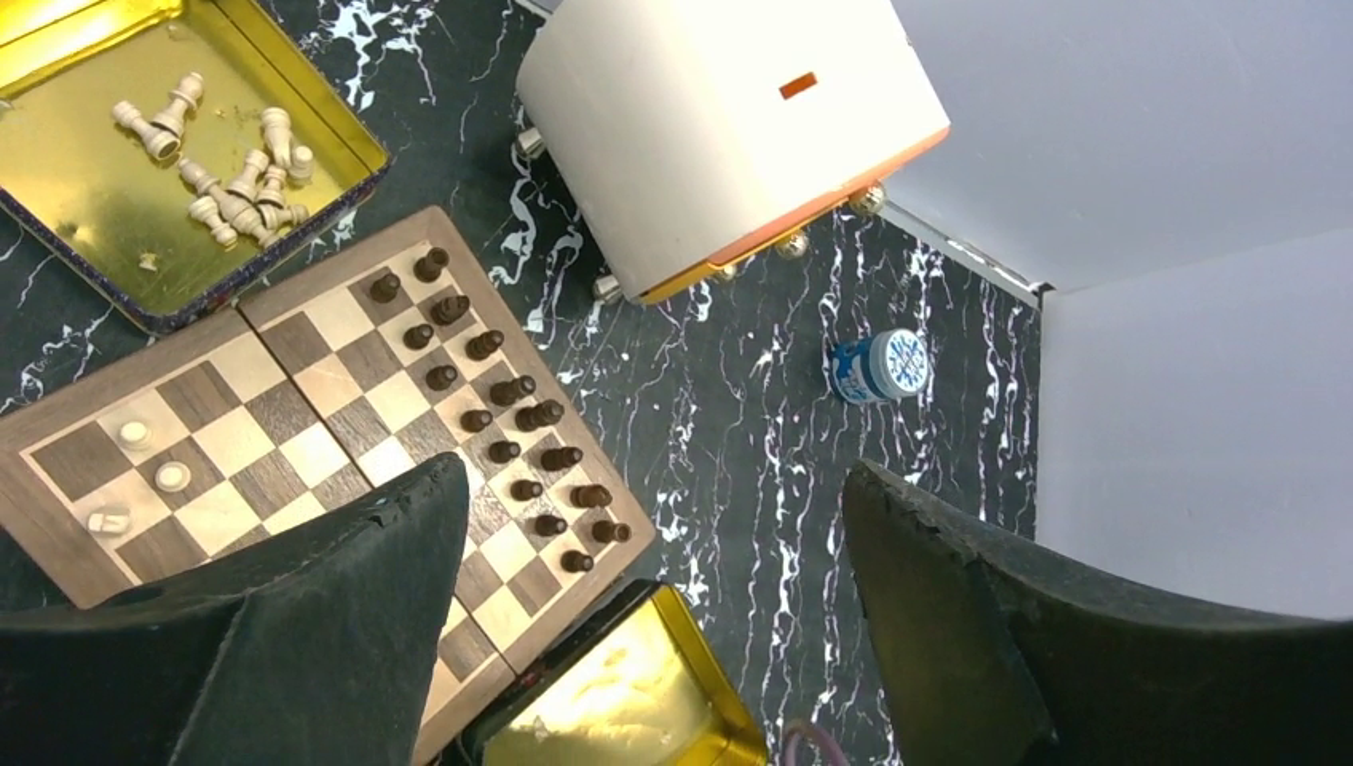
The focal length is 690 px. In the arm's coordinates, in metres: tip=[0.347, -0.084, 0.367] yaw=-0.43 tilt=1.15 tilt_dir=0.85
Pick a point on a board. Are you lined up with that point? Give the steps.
Board: pixel (331, 412)
Going straight down, the gripper lands at: (356, 503)
Error right in the image ≈ -0.022 m
Error up in the image ≈ 0.054 m
Image right, in the arm's axes = (cos(yaw), sin(yaw)) = (cos(-0.43), sin(-0.43)) = (0.909, -0.417)
Image up, in the arm's axes = (-sin(yaw), cos(yaw)) = (0.417, 0.909)
Move = error right × image right + error up × image up = -0.022 × (0.909, -0.417) + 0.054 × (0.417, 0.909) = (0.003, 0.058) m
New position = tip + move = (0.347, -0.084) + (0.003, 0.058) = (0.350, -0.026) m
Length of the move = √(0.003² + 0.058²) = 0.058 m
Lined up (within 0.02 m)? 0.058 ≥ 0.02, so no
